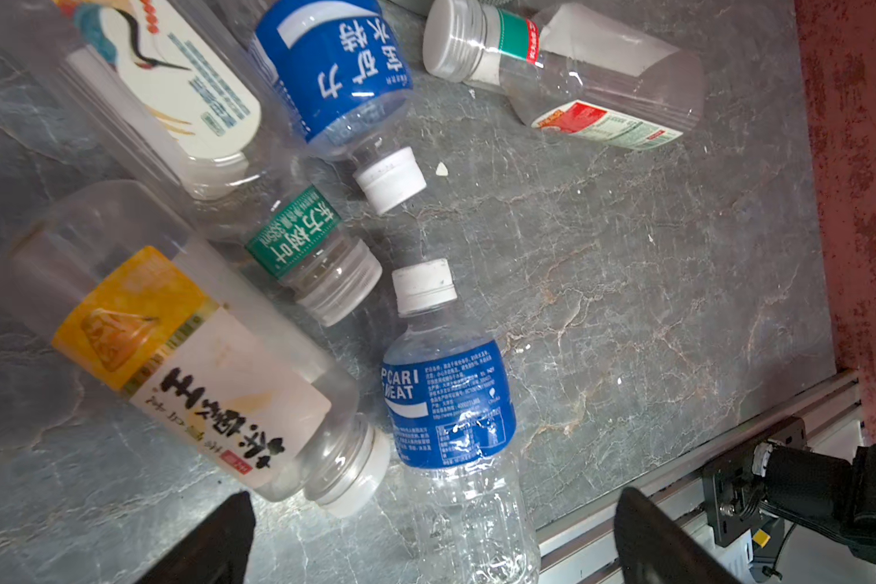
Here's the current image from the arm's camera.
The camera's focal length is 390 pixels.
In standard image pixel coordinates, would the check x(the white-labelled bottle at (153, 65)) > x(the green-labelled bottle at (297, 239)) pass?
A: yes
B: no
=> B
To increase the gap between the white-labelled bottle at (153, 65) and the green-labelled bottle at (297, 239) by moving only the white-labelled bottle at (153, 65), do I sweep it right or left in the image?
A: left
B: right
=> A
Once the photo is flipped left to right, which side of the frame holds the yellow-labelled bottle at (184, 353), right or left?
A: left
B: right
=> B
From the camera's perspective, if the gripper moves sideways to knock the yellow-labelled bottle at (184, 353) aside, is the gripper side closest to the yellow-labelled bottle at (184, 353) its left or right?
A: left
B: right
=> A
If your eyes travel down the frame, which of the green-labelled bottle at (297, 239) or the blue-labelled bottle at (332, 59) is the final one they meet?
A: the green-labelled bottle
B: the blue-labelled bottle
=> A
If this photo were flipped upside down, would the green-labelled bottle at (297, 239) appear above the white-labelled bottle at (153, 65)?
A: no
B: yes
=> B
